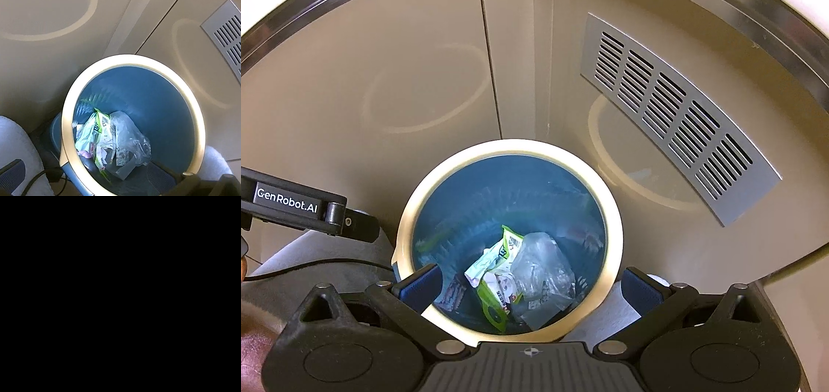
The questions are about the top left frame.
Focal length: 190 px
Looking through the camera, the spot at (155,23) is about 356 mm away.
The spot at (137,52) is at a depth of 438 mm.
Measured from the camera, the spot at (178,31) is 332 mm away.
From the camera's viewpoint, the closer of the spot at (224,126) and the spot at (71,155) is the spot at (71,155).
